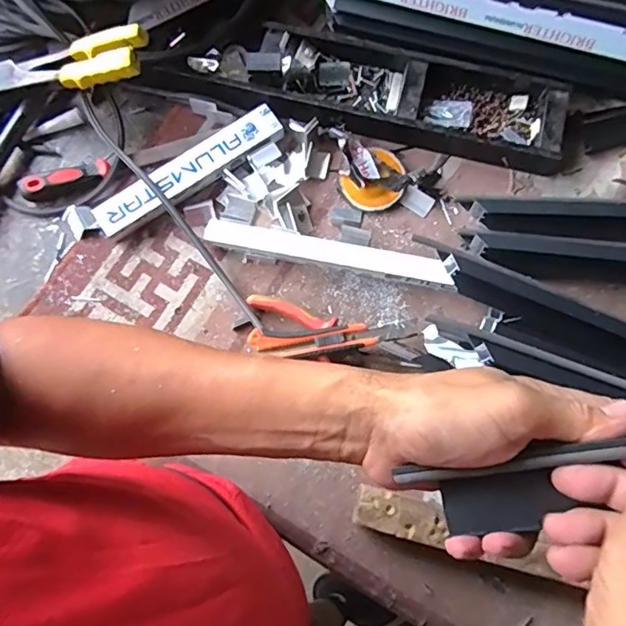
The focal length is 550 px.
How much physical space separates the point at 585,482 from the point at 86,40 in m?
0.636

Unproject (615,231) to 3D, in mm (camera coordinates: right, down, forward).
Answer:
(341, -92, 615)

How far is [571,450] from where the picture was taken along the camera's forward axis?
0.258 m

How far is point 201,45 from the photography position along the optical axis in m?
0.665

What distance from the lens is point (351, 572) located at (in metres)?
0.565

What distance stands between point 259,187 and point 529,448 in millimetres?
491

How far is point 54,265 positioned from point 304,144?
328 mm

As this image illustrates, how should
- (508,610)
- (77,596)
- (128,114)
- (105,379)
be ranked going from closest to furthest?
1. (77,596)
2. (105,379)
3. (508,610)
4. (128,114)

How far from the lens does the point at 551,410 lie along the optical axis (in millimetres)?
251

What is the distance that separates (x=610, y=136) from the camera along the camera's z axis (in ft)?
2.196

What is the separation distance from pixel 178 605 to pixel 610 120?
703 mm

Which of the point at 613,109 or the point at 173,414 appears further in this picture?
the point at 613,109

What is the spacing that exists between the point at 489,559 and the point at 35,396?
1.452ft

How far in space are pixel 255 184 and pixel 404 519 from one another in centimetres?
41.5

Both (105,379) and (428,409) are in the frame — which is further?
(105,379)

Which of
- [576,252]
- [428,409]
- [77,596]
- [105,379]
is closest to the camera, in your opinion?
[77,596]

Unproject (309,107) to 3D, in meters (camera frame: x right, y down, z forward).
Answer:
(-0.004, -0.248, 0.659)

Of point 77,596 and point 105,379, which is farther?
point 105,379

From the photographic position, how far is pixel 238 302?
63.3 cm

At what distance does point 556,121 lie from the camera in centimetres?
63.1

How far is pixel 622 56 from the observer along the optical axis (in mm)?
608

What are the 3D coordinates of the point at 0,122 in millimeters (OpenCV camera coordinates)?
(-378, -230, 659)

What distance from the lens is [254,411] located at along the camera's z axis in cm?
29.1
